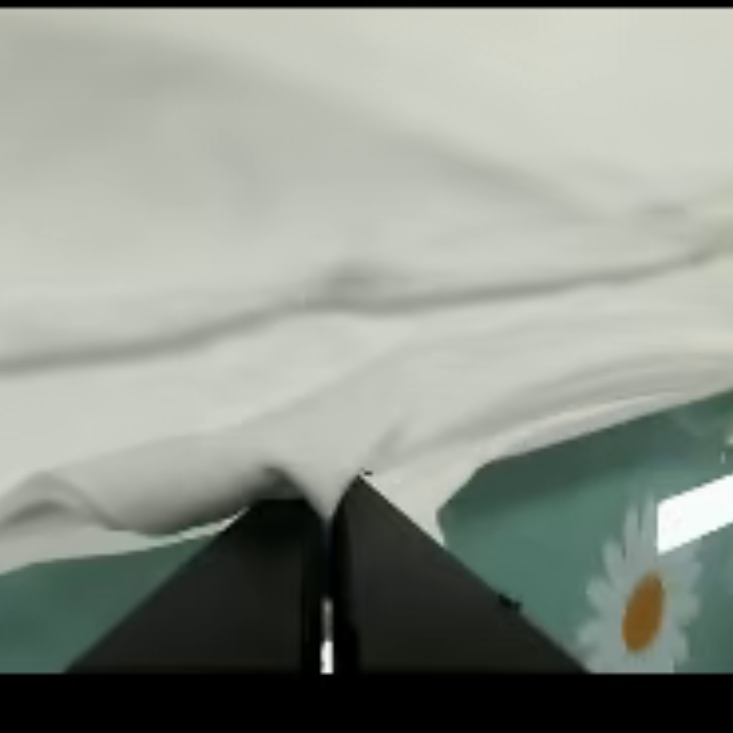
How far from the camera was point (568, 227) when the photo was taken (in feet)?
1.287

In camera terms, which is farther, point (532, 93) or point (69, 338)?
point (532, 93)

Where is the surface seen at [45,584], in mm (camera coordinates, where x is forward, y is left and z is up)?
(259, 88, -60)

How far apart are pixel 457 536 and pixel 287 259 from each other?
0.466 feet

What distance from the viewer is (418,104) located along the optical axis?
32.6cm

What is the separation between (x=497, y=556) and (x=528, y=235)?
133 millimetres

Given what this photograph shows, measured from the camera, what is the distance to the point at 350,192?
1.037 feet

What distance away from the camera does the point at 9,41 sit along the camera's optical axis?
0.753 feet

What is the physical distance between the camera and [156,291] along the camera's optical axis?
272mm

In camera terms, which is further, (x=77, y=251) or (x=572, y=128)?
(x=572, y=128)

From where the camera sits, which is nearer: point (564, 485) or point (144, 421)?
point (144, 421)

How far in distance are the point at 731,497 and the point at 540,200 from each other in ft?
0.816

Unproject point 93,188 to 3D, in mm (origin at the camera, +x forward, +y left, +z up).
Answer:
(258, 75, 49)

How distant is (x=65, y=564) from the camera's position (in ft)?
0.861

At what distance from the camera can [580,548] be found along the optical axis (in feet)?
1.447

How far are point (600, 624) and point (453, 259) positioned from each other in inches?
8.37

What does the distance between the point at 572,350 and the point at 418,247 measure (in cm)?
10.3

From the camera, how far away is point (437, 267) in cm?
34.8

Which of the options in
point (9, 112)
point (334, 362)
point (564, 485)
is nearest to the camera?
point (9, 112)

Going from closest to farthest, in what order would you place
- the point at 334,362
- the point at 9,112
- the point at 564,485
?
the point at 9,112, the point at 334,362, the point at 564,485

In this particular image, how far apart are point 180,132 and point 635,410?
27.0 centimetres

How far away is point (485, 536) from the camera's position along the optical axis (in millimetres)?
392

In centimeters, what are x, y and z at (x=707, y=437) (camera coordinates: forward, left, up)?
(50.5, -17.9, -3.7)
